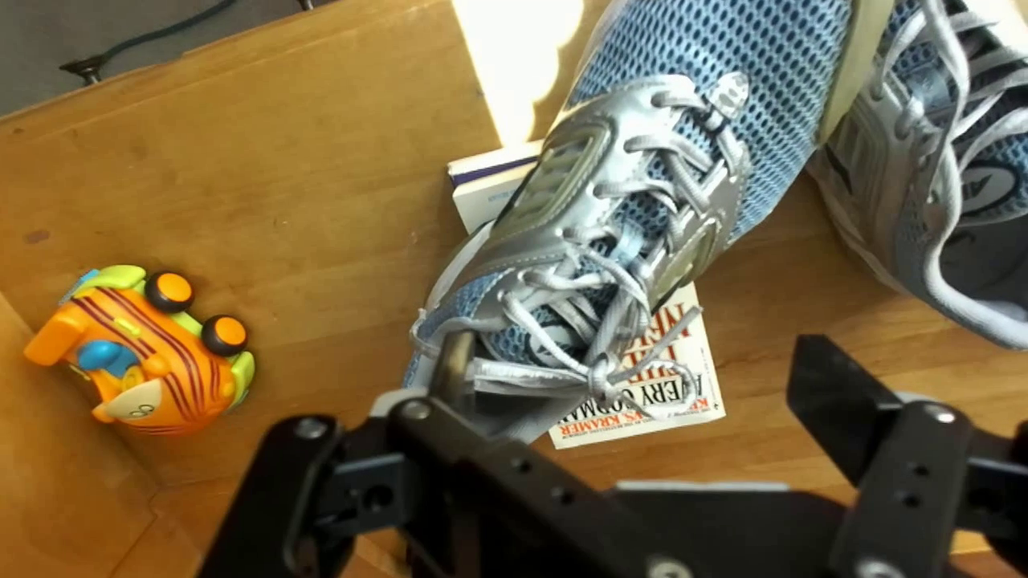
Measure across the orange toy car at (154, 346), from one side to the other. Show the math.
Actual span ≈ 9.4 cm
Edge pixels: (96, 419), (193, 298)
Apparent span = √((193 − 96)² + (419 − 298)²) = 155 px
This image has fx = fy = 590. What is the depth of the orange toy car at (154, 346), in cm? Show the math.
Distance = focal length × actual span ÷ apparent span = 590 × 9.4 ÷ 155 = 35.8 cm
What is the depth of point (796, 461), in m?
0.422
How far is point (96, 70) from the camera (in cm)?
44.0
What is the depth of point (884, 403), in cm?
12.4
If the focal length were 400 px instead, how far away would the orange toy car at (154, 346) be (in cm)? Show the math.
Distance = focal length × actual span ÷ apparent span = 400 × 9.4 ÷ 155 = 24.3 cm
